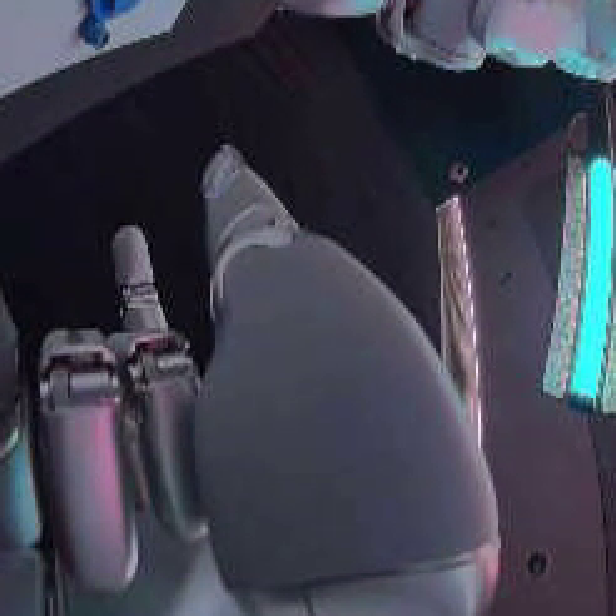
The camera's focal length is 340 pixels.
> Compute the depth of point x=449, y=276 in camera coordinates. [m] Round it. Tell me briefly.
That's 2.4 meters.
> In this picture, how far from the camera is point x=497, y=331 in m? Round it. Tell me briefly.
2.0 meters, roughly.
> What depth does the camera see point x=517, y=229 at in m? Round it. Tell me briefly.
The depth is 2.2 meters.
